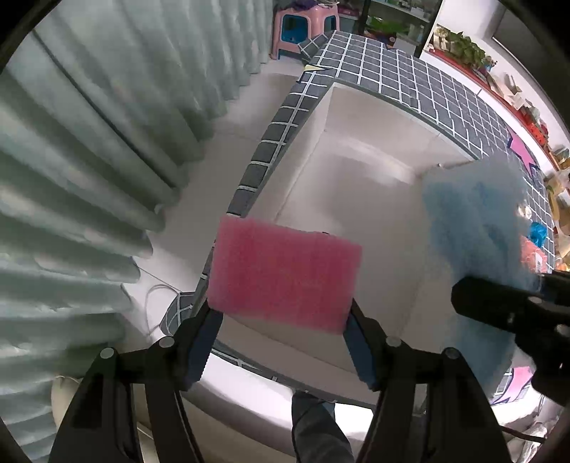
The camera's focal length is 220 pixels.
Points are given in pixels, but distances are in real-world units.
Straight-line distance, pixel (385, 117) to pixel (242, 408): 0.944 meters.
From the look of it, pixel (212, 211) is 0.834 meters from the camera.
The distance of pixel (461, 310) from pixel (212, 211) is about 0.852 meters.
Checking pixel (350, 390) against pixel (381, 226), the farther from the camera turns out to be pixel (381, 226).
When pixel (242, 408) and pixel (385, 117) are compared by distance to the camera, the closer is pixel (385, 117).
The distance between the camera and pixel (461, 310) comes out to 0.074 meters.
